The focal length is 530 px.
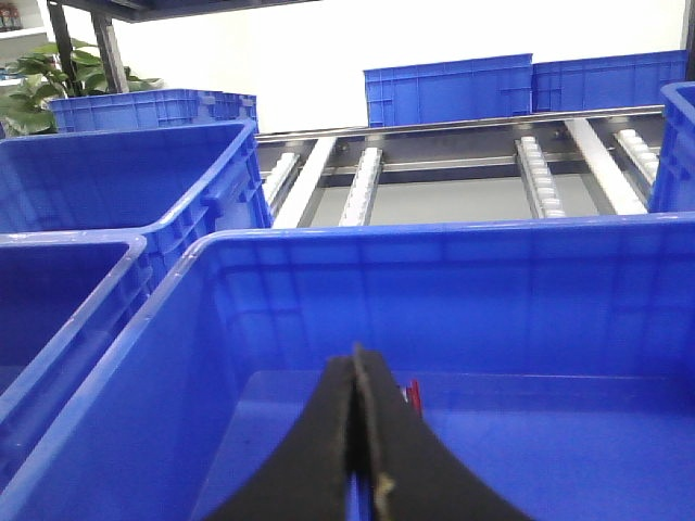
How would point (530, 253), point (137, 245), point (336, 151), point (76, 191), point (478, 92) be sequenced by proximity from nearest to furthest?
point (530, 253)
point (137, 245)
point (76, 191)
point (336, 151)
point (478, 92)

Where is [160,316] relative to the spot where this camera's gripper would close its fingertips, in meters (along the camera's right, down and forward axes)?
(-0.138, 0.018, 0.278)

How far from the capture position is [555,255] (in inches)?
16.86

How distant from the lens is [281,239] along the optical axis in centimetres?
45.8

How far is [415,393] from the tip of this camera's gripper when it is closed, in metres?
0.369

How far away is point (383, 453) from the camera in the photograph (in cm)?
7.6

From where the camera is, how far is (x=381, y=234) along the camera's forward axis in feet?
1.449

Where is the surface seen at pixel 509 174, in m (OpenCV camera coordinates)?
(0.326, -0.146, 1.057)

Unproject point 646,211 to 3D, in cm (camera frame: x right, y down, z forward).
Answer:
(39.8, -4.9, 71.0)

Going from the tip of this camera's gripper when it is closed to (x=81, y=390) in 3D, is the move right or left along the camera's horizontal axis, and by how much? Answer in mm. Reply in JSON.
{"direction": "left", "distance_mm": 164}

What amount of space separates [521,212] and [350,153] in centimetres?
39.4

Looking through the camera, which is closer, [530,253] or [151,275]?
[530,253]

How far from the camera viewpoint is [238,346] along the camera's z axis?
0.517 m

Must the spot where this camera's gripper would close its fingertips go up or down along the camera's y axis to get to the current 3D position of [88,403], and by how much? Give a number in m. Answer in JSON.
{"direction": "down", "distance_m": 0.061}

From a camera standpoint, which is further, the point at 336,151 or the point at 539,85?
the point at 539,85

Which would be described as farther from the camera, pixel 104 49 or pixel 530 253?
pixel 104 49

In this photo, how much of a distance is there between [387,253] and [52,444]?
0.886ft

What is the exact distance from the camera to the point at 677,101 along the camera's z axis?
62.5 centimetres

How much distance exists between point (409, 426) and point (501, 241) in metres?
0.365

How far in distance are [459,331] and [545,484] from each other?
0.136 meters

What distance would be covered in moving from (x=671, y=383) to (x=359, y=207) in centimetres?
50.9

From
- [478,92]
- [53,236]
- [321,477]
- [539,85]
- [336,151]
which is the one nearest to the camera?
[321,477]

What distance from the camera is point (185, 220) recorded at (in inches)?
21.70

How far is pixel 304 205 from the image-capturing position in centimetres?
86.1

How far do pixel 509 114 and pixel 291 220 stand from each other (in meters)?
0.874

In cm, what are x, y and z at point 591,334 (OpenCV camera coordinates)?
(21.3, 7.5, 46.4)

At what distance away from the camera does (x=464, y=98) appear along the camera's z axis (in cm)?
144.0
